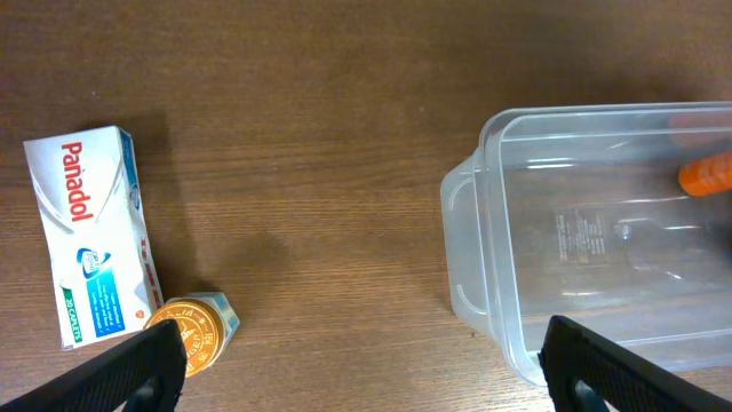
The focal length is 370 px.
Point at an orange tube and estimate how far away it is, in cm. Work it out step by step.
Pixel: (705, 176)
Opposite edges: (703, 159), (712, 192)
Apparent size = √((712 - 703)² + (192 - 159)²) = 34 px
Real size ≈ 2.6 cm
Depth = focal length × real size / apparent size = 370 × 2.6 / 34 = 28.3 cm
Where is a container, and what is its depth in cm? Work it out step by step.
Pixel: (201, 313)
Opposite edges: (174, 298), (220, 354)
Apparent size = √((220 - 174)² + (354 - 298)²) = 72 px
Real size ≈ 3.7 cm
Depth = focal length × real size / apparent size = 370 × 3.7 / 72 = 19.0 cm
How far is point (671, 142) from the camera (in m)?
0.26
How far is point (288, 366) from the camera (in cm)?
24.4
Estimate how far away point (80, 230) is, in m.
0.21
